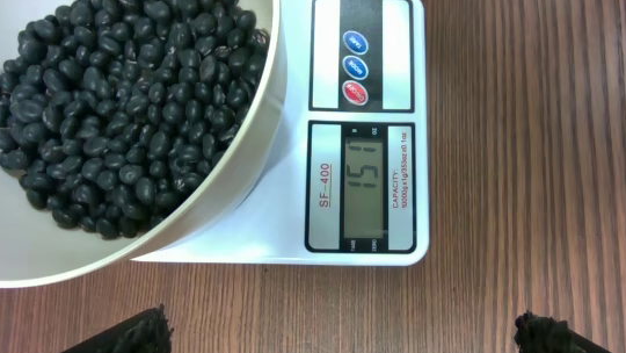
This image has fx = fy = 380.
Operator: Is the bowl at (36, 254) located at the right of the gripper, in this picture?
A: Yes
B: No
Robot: B: No
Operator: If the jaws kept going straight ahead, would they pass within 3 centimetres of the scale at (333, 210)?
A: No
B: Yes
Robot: B: Yes
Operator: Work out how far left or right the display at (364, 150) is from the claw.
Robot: right 0.7 centimetres
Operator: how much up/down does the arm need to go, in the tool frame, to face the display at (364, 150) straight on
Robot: up 0.9 centimetres
